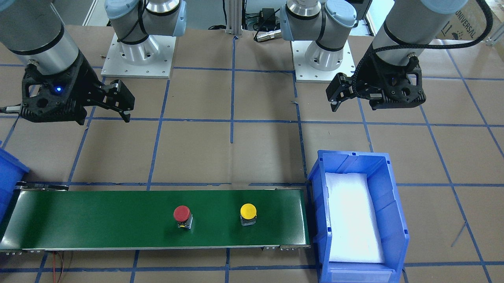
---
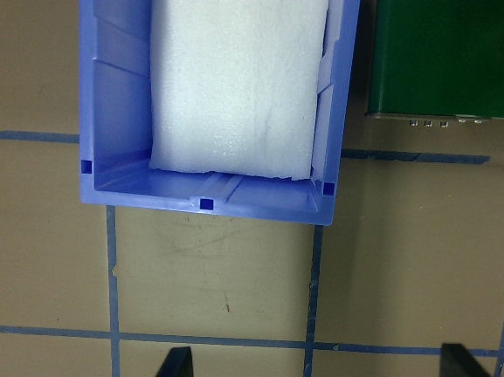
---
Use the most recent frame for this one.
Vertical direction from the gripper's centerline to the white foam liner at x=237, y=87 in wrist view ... Up
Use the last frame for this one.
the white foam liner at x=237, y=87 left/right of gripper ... Left
